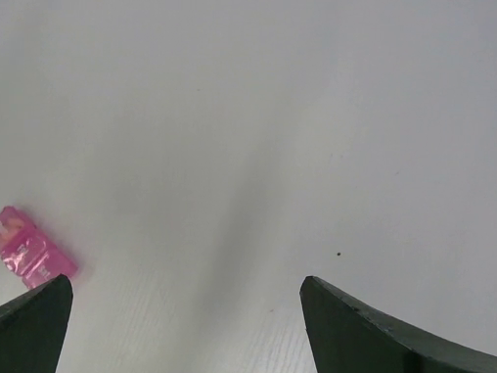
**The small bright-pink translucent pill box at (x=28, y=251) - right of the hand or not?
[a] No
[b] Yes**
[a] No

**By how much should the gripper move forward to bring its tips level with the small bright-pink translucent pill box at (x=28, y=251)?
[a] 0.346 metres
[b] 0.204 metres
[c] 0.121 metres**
[c] 0.121 metres

